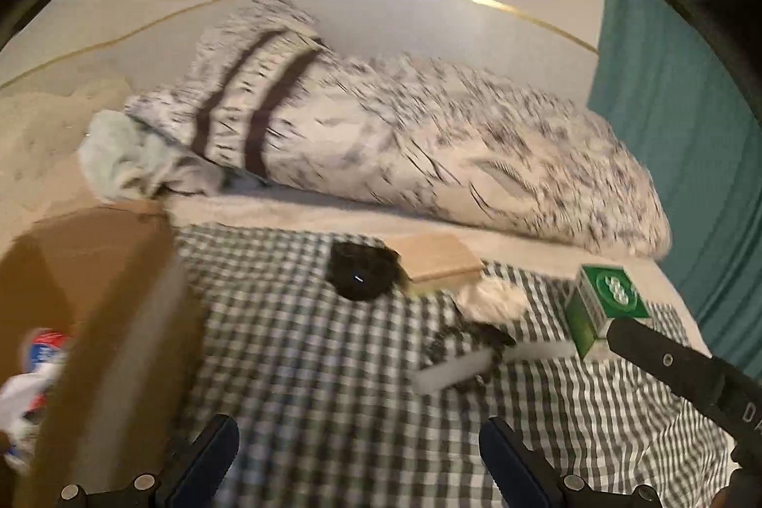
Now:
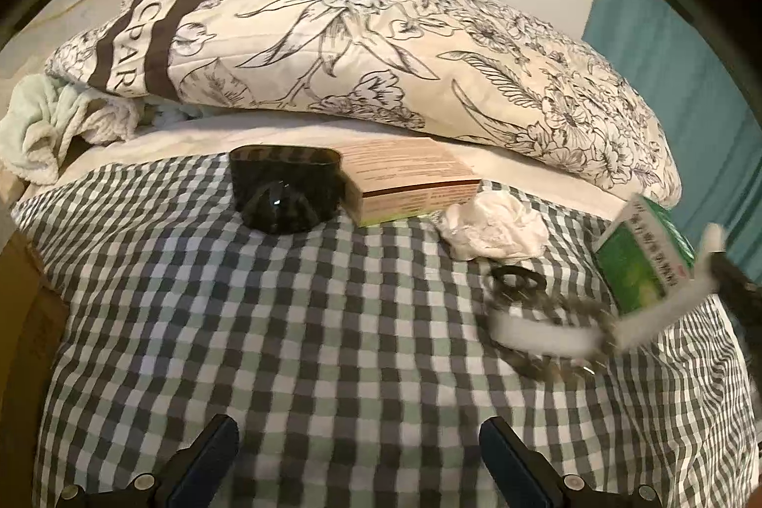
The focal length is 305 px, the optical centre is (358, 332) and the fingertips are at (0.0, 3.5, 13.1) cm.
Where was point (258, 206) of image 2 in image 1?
[348, 282]
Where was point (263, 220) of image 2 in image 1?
[348, 290]
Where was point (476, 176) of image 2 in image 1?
[480, 264]
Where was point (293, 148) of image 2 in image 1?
[370, 246]
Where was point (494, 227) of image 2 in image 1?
[486, 305]
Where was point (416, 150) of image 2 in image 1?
[443, 245]
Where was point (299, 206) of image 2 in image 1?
[371, 284]
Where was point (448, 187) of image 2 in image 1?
[462, 274]
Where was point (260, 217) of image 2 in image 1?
[348, 289]
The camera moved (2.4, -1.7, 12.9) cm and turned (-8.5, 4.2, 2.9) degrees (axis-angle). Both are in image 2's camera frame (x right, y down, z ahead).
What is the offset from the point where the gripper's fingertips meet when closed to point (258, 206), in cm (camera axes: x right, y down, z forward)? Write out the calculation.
Match in image 1: (348, 282)
Lens distortion: too large to triangulate
Estimated depth ≈ 17.2 cm
Right of the camera ≈ -6.3 cm
Down from the camera ≈ -7.9 cm
From the fingertips = (right, down, depth) - fingertips = (-6.3, -7.9, 17.2) - (0.0, 3.5, 13.1) = (-6.3, -11.4, 4.1) cm
Between the fingers? no
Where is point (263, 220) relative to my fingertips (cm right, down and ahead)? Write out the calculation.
Match in image 1: (348, 290)
Lens distortion: too large to triangulate
Estimated depth ≈ 17.7 cm
Right of the camera ≈ -6.0 cm
Down from the camera ≈ -7.1 cm
From the fingertips = (right, down, depth) - fingertips = (-6.0, -7.1, 17.7) - (0.0, 3.5, 13.1) = (-6.0, -10.6, 4.6) cm
Between the fingers? no
